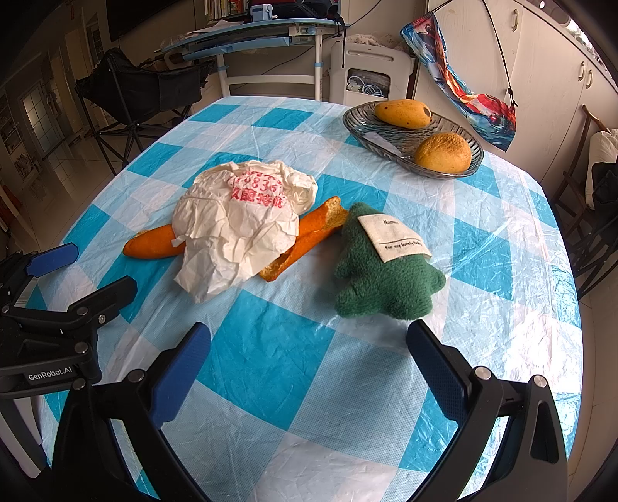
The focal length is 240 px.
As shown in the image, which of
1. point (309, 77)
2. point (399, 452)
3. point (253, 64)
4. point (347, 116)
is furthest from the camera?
point (253, 64)

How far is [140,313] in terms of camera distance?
11.2cm

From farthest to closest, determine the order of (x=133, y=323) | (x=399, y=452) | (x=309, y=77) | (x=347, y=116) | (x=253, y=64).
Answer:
(x=253, y=64)
(x=309, y=77)
(x=347, y=116)
(x=133, y=323)
(x=399, y=452)

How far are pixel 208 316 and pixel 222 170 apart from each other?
0.083 m

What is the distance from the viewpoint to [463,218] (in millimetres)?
151

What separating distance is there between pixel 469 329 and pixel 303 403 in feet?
0.313

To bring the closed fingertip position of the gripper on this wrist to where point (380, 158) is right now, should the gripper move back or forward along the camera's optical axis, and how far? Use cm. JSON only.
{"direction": "forward", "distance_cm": 6.1}

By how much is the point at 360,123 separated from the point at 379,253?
17.9 centimetres

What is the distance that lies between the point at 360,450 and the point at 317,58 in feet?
3.975

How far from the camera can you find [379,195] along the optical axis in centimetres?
16.2

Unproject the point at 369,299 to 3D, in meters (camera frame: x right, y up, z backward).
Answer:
(0.026, -0.017, -0.098)

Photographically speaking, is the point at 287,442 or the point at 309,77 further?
the point at 309,77

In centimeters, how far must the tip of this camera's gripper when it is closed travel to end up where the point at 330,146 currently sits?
15.7

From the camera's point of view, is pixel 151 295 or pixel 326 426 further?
pixel 151 295

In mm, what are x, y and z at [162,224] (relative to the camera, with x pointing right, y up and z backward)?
(-108, 25, -151)

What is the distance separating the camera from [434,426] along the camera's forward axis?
0.079 meters

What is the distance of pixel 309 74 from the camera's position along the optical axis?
3.259 ft

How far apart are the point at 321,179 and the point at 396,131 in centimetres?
12.3

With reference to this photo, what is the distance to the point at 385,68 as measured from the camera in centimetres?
70.7

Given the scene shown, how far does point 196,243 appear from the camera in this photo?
10.6cm

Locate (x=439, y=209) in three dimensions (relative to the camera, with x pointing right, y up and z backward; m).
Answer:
(0.098, 0.037, -0.156)

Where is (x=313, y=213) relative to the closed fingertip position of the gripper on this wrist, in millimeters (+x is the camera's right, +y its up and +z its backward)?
(1, 62, -1)

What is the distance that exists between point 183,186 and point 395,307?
183mm

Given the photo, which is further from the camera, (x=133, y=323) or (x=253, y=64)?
(x=253, y=64)

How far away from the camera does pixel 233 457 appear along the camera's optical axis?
74mm

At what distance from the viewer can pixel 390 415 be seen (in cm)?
8.6

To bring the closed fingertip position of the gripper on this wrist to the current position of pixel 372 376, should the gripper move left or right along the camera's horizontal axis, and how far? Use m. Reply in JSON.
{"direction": "right", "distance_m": 0.028}
